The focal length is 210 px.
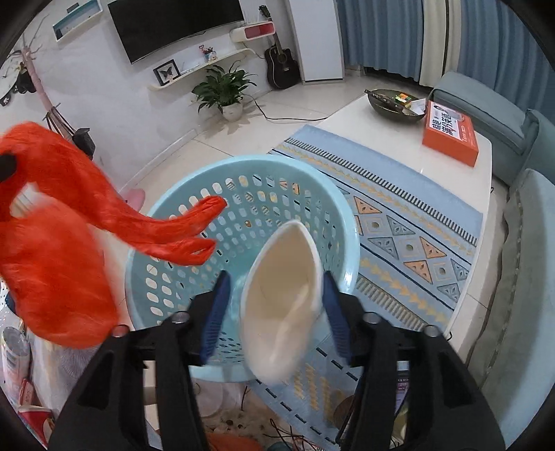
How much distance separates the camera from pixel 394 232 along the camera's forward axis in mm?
437

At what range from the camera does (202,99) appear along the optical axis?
143.8 cm

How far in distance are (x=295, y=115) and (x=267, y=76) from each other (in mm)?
765

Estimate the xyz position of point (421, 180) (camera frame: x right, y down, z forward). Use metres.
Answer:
(0.411, -0.128, 0.502)

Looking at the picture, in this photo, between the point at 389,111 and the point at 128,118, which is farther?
the point at 128,118

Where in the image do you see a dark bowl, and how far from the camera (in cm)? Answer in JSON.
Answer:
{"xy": [395, 104], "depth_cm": 63.4}

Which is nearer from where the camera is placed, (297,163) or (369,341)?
(369,341)

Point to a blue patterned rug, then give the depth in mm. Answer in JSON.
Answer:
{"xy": [399, 225], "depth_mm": 443}

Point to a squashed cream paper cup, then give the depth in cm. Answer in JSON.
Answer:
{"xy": [281, 295], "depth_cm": 12.8}

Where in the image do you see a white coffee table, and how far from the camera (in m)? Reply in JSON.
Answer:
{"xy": [364, 114], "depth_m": 0.729}

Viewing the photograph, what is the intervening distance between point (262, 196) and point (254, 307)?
20.9 centimetres

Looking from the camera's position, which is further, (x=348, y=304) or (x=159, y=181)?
(x=159, y=181)

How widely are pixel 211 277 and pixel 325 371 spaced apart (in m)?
0.27

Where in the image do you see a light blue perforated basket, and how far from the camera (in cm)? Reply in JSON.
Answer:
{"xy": [243, 163], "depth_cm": 27.4}

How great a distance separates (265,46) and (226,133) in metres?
1.10

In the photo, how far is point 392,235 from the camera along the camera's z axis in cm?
43.4

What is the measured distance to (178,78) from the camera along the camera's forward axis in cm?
120.4

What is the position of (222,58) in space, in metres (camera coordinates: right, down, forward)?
(-0.458, -1.385, 1.333)

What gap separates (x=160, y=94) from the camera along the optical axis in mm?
1249

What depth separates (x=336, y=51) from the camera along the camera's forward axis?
1.58 m

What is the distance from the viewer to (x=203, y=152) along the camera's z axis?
1502 mm

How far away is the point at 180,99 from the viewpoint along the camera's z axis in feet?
4.59

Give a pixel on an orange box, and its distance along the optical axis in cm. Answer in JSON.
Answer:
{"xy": [451, 138], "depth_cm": 48.9}
